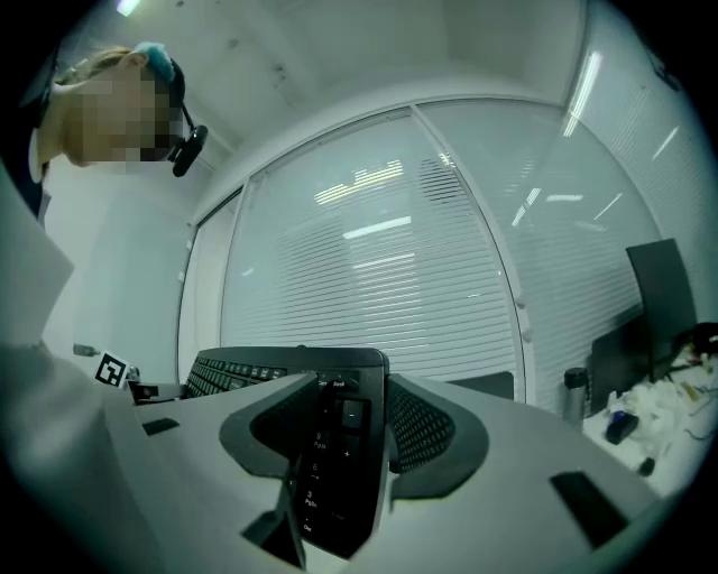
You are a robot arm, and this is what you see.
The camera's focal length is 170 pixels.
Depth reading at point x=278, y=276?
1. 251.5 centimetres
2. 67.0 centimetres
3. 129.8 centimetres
2.
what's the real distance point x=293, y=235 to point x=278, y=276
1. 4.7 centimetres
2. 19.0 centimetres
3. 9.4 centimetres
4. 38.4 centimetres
2.
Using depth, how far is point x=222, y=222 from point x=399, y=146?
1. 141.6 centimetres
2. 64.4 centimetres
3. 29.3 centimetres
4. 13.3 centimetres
1.
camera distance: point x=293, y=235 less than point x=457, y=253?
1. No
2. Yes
1.
